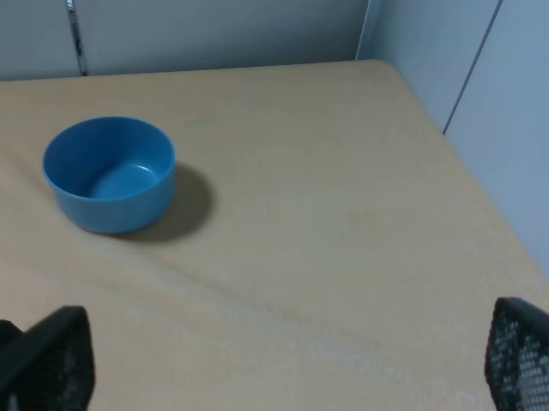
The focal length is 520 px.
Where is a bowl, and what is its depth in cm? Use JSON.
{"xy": [107, 167], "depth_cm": 52.1}
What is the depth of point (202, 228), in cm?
48.8
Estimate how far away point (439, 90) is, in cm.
61.8
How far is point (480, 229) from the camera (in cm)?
52.0
